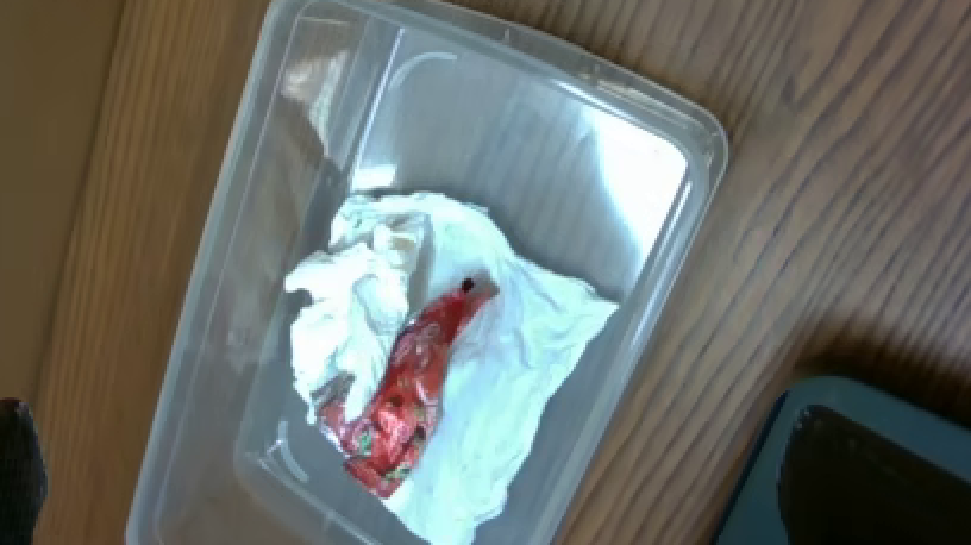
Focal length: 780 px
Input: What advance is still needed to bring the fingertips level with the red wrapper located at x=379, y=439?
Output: 241 mm
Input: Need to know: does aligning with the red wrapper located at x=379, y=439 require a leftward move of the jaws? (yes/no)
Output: yes
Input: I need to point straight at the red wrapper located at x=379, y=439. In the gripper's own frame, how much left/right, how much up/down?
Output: left 16 mm, then down 234 mm
